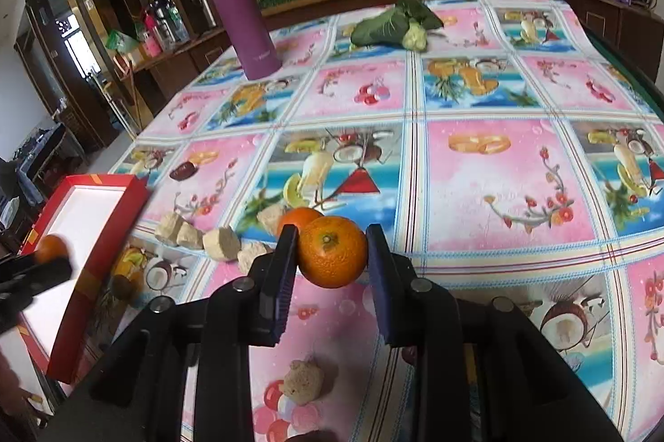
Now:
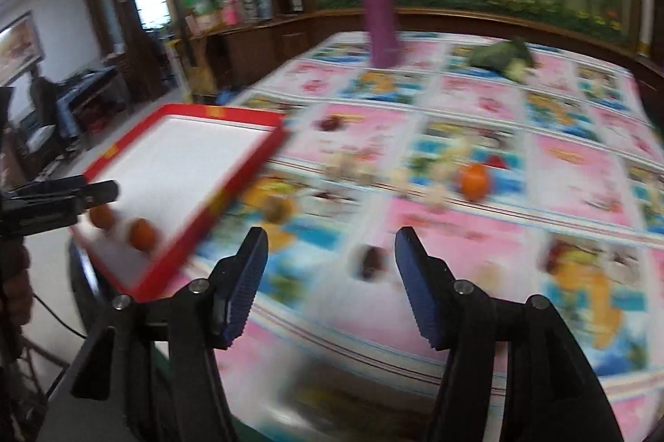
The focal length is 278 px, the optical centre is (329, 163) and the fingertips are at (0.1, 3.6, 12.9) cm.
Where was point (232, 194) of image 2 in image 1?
[100, 272]
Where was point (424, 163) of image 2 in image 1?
[260, 207]
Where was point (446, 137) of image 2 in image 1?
[297, 160]
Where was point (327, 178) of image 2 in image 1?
[170, 243]
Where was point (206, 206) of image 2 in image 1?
[79, 293]
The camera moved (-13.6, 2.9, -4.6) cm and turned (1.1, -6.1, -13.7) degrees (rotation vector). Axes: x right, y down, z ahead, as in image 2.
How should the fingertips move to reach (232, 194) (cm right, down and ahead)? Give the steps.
Match in image 1: (100, 272)
Lens distortion: too large to triangulate
Estimated depth ≈ 26.6 cm
Right of the camera ≈ -9.8 cm
Down from the camera ≈ 3.0 cm
From the fingertips = (right, down, depth) - fingertips = (-9.8, 3.0, 26.6) - (0.1, 3.6, 12.9) = (-9.9, -0.6, 13.7) cm
Between the fingers? no
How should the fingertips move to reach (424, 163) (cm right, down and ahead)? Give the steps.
Match in image 1: (260, 207)
Lens distortion: small
With the camera's turn undone = (260, 207) rotated by (-1.1, 6.1, 13.7) degrees = (281, 198)
Parallax in x = 281 - 424 = -143 px
Pixels from centre = 281 - 329 = -48 px
Depth = (focal length × move right - pixels from centre × move ahead) / parallax = (278 × (-13.6) - (-48) × (-4.6)) / (-143) = (-3780.8 - 220.8) / (-143) = -4001.6 / (-143) = 28.0 cm
Right of the camera ≈ 10.0 cm
Down from the camera ≈ 0.0 cm
From the fingertips = (right, down, depth) - fingertips = (10.0, 0.0, 28.0) - (0.1, 3.6, 12.9) = (9.9, -3.6, 15.1) cm
Between the fingers? no
